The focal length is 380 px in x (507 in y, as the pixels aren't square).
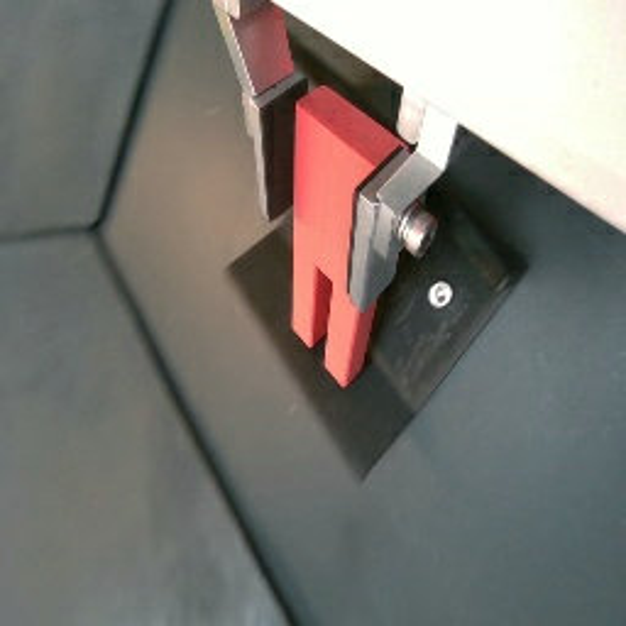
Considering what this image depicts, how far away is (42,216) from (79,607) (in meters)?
0.261

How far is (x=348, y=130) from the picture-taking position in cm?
12.5

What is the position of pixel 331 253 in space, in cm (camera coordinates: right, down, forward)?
(1.0, -1.8, 15.2)

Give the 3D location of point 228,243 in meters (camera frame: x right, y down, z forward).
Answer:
(-0.056, -0.038, 0.279)

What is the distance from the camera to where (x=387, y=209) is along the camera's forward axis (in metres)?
0.102

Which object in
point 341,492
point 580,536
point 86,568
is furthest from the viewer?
point 86,568

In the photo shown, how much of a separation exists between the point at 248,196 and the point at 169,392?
14.3 cm

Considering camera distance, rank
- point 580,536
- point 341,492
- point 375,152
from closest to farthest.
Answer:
point 375,152 → point 580,536 → point 341,492

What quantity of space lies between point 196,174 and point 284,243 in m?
0.099

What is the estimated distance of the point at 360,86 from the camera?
0.215m

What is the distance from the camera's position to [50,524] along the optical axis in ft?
0.925

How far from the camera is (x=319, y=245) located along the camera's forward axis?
0.513 ft

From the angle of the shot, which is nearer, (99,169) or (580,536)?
(580,536)

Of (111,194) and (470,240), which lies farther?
(111,194)

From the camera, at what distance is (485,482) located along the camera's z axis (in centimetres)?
19.2

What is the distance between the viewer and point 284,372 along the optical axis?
10.18 inches

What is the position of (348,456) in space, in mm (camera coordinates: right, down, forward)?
(22, 54, 193)

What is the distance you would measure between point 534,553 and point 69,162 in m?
0.405

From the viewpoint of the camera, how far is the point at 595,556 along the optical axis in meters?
0.169

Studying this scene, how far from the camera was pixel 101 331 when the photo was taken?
1.102 feet

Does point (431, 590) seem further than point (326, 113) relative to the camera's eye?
Yes

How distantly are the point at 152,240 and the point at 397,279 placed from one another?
8.70 inches

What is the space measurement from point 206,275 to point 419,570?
208 mm
